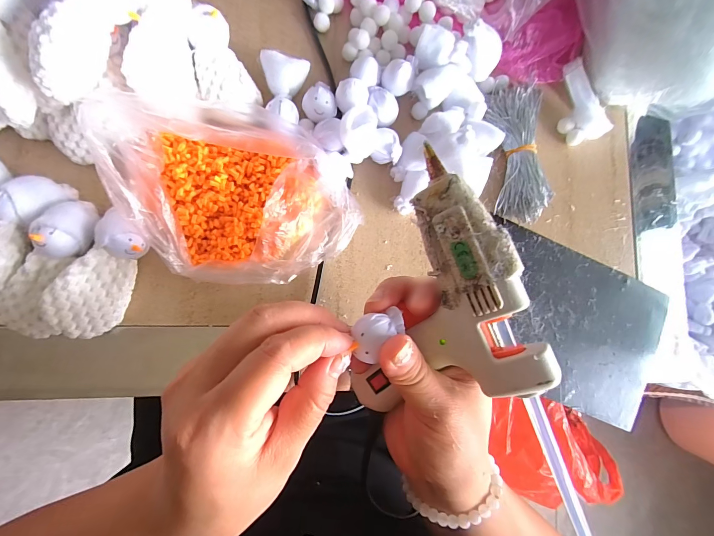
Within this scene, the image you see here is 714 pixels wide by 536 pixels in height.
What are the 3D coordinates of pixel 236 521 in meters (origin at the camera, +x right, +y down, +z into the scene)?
(-0.051, 0.106, 0.135)

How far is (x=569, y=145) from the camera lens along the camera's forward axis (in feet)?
0.956

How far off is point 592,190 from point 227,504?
35.4 cm

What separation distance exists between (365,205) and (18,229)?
9.10 inches

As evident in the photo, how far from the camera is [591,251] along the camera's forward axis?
289 mm

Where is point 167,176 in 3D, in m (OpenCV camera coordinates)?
(-0.133, -0.064, 0.225)

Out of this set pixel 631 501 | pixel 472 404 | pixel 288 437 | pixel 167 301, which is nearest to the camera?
pixel 288 437

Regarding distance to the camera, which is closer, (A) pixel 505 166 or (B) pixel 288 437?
(B) pixel 288 437

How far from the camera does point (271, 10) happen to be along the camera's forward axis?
0.269 metres

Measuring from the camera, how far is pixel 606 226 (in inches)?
11.52

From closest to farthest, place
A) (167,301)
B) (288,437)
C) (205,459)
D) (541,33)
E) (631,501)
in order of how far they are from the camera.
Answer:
(205,459), (288,437), (167,301), (541,33), (631,501)

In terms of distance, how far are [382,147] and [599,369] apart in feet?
0.861

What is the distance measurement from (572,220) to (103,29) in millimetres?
368

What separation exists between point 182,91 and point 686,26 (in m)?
0.343

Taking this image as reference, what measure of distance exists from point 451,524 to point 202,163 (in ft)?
0.906

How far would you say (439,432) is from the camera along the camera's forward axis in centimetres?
15.9

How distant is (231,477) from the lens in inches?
4.91

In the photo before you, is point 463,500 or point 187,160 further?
point 187,160

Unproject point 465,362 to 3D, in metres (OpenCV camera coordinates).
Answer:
(0.055, 0.047, 0.162)

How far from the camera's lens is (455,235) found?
15.6cm

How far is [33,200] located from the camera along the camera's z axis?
207 millimetres

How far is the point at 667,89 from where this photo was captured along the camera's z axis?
25.1cm

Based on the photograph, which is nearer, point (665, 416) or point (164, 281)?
point (164, 281)
